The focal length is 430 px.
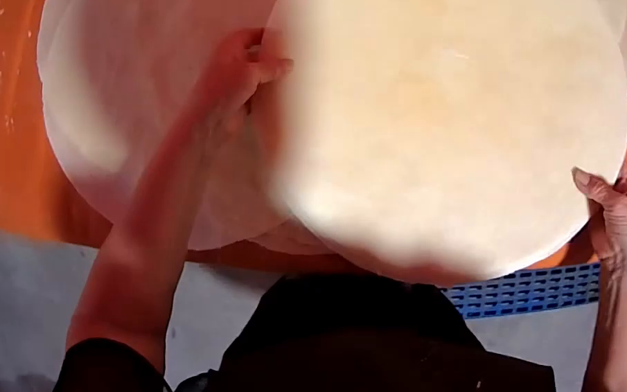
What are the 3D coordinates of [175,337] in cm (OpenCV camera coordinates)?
(-49.8, 52.2, 142.9)

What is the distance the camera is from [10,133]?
0.441 metres

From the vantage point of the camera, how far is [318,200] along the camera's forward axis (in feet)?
1.318

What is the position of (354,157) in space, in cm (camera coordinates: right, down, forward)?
(3.8, -3.6, 39.2)

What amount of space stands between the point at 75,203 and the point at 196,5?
0.260 m

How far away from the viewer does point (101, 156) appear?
42.7cm

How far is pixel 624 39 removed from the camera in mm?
364

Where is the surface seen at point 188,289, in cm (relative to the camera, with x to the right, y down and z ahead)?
(-39.4, 30.4, 129.3)

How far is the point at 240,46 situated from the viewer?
35.8cm

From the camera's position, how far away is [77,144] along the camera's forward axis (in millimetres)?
422

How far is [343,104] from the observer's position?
38.6 cm

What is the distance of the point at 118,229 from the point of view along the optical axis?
0.314 m

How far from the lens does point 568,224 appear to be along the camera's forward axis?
380 millimetres
